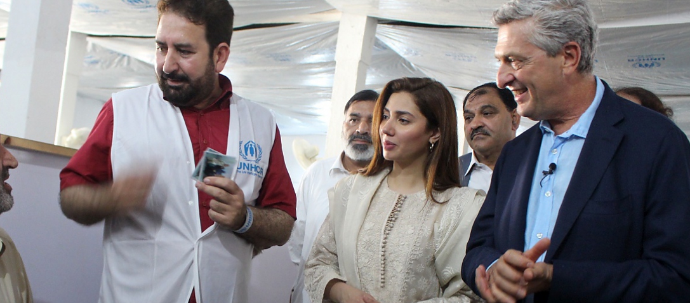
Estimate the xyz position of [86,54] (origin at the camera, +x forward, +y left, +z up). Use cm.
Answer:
(1054, 431, 162)

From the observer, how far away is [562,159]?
1.80m

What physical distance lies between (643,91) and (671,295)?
1276 millimetres

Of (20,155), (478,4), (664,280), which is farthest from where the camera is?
(478,4)

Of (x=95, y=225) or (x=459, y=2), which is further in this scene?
(x=459, y=2)

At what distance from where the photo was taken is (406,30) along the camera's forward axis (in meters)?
7.60

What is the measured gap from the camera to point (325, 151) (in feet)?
23.7

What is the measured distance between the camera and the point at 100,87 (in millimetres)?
13309

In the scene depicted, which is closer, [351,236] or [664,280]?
[664,280]

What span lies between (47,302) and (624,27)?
602 centimetres

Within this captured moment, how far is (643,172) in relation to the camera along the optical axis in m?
1.62

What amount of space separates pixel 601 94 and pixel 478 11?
4760mm

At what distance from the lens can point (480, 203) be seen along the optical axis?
2.26m

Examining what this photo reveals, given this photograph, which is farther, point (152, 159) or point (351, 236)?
point (351, 236)

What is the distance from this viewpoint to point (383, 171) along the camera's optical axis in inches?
95.0

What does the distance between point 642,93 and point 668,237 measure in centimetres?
118

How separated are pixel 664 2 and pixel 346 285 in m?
4.95

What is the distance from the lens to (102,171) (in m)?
1.85

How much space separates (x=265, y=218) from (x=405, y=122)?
0.69 m

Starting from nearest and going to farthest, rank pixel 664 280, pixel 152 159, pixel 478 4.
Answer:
pixel 664 280 → pixel 152 159 → pixel 478 4

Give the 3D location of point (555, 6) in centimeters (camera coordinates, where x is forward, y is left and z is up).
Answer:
(181, -58, 40)

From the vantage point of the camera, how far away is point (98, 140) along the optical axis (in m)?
1.83

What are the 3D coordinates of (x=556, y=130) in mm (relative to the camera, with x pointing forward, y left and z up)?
(1875, -605, 59)
